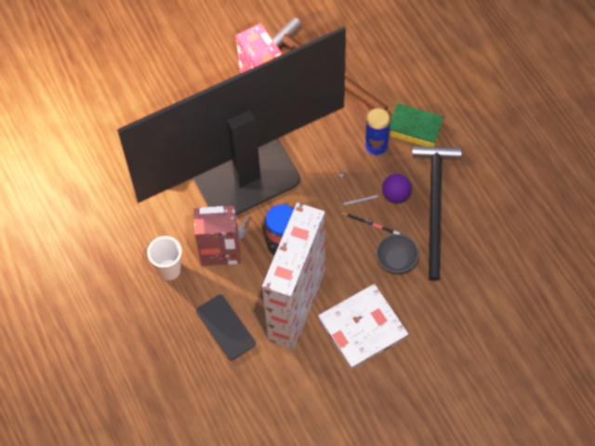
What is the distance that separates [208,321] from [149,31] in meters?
0.778

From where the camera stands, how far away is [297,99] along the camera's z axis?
297.7 cm

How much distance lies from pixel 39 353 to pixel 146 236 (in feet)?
1.162

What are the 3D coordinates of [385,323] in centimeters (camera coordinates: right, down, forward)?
(19.0, 21.8, 297.2)

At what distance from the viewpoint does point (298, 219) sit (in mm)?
2771

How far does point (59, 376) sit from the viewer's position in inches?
116.45

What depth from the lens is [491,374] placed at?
293.9cm

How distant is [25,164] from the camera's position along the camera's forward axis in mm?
3184

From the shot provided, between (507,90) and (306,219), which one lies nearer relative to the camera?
(306,219)

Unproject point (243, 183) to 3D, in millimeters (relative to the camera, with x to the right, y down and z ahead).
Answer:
(-124, -90, 3124)

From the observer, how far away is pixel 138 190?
9.757 ft

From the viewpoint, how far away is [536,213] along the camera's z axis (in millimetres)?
3103

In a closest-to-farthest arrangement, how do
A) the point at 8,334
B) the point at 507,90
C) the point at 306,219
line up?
the point at 306,219 → the point at 8,334 → the point at 507,90

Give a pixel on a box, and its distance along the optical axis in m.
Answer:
(363, 326), 2.970 m

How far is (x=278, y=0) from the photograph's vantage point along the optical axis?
336.8 centimetres

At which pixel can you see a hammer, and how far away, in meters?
[435, 200], 3.094 meters

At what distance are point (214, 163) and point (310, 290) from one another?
36.1 cm

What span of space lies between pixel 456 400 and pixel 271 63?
2.661 feet

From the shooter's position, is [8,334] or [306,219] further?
[8,334]
